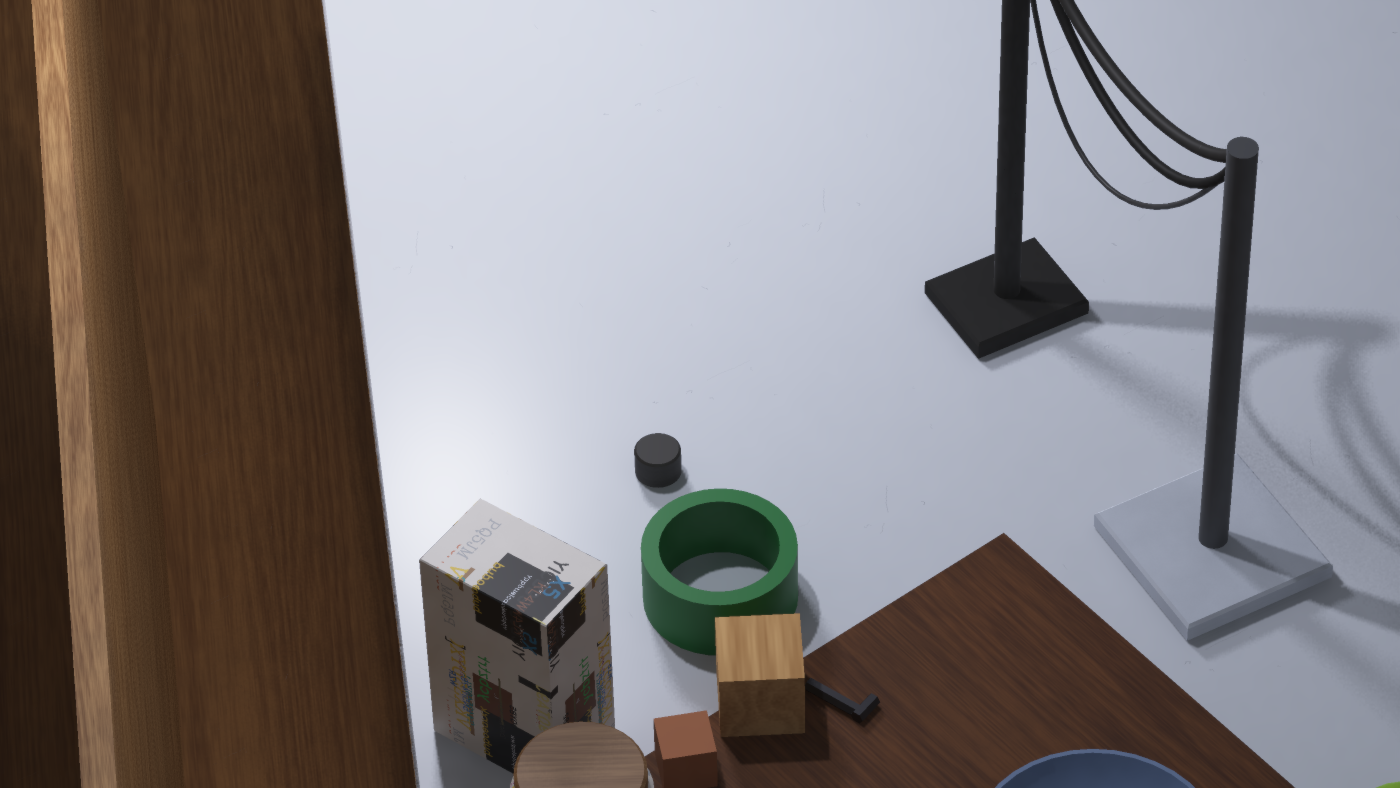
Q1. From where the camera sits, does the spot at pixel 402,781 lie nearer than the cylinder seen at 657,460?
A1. no

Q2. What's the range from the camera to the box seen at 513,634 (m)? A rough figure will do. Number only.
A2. 3.1

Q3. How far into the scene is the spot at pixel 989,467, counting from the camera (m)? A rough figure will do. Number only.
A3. 3.4

